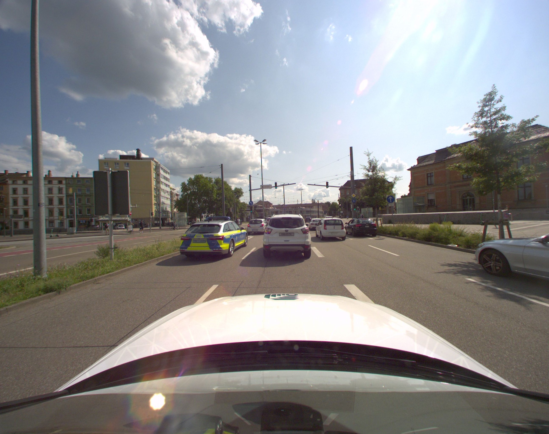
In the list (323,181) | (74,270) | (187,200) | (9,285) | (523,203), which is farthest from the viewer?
(187,200)

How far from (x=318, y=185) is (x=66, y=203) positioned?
81958mm

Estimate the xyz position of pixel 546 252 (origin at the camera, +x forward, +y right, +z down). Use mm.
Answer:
(4163, 5445, 738)

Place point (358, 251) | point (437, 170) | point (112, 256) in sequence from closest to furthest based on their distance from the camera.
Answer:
point (112, 256), point (358, 251), point (437, 170)

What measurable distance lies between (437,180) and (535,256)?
147ft

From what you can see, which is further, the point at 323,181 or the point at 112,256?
the point at 323,181

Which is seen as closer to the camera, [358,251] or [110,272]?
[110,272]

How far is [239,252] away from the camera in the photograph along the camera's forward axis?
916 centimetres

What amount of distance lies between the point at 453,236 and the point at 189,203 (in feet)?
264

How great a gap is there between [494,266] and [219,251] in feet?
25.6

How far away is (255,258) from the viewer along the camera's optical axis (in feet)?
25.5

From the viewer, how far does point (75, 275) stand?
4.76m

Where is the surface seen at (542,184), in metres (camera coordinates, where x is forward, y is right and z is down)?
(28.45, 36.59, -4.32)

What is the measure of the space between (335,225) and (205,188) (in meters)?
70.5

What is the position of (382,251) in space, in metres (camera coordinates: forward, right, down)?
(8.89, 4.52, 1.52)

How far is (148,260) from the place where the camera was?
7.04 meters

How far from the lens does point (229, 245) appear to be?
8.06 metres

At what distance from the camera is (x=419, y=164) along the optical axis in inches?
1719

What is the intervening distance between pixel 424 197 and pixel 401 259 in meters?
36.3

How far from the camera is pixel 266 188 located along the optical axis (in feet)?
89.8

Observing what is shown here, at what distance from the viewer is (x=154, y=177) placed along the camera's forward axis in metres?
74.0

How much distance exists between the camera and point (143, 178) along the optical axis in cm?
6989

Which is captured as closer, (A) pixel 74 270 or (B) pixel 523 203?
(A) pixel 74 270
